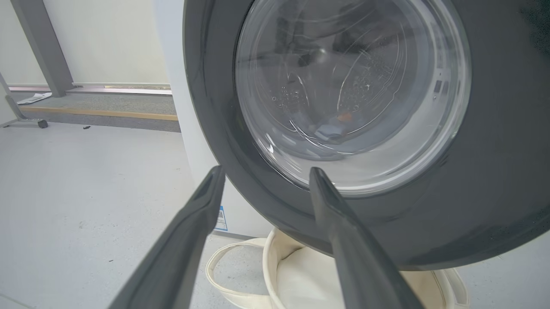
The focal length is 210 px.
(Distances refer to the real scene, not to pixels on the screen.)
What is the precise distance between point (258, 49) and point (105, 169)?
1.053 meters

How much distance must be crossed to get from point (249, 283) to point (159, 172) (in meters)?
0.678

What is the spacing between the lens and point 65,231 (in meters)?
0.705

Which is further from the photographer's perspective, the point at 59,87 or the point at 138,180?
the point at 59,87

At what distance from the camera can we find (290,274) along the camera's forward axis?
0.462 m

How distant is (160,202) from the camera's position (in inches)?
32.03

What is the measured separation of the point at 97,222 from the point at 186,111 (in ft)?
2.063

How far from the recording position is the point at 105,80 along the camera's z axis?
1.678 metres

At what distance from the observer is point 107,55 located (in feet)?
5.102

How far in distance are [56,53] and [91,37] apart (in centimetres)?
35.2

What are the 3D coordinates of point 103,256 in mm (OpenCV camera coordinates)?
(-515, 318, 620)

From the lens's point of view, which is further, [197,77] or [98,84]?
[98,84]

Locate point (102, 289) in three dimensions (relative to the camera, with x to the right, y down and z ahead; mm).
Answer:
(-453, 367, 538)

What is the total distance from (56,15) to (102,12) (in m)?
0.417

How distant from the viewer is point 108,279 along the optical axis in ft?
1.839

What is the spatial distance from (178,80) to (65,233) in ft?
2.416

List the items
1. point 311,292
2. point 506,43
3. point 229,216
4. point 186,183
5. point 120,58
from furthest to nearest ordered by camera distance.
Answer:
1. point 120,58
2. point 186,183
3. point 229,216
4. point 311,292
5. point 506,43

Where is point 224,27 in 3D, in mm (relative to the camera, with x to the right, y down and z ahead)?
(-79, -199, 335)

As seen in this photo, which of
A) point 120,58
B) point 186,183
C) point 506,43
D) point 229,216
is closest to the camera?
point 506,43

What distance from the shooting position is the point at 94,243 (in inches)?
26.03

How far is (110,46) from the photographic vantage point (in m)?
1.515

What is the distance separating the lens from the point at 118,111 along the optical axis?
4.359 ft

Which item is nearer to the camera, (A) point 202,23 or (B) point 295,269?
(A) point 202,23
